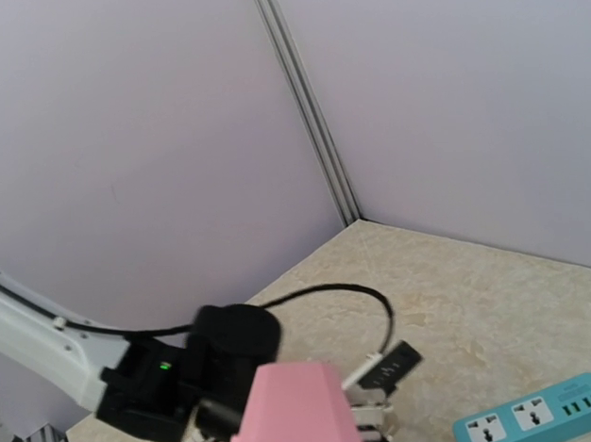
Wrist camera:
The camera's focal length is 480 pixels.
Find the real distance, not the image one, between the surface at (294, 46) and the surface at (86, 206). 483mm or so.
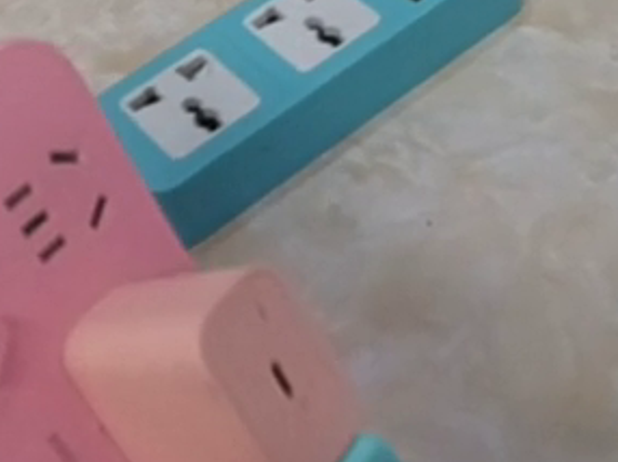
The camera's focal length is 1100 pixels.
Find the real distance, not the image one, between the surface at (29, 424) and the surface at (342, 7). 198mm or so.
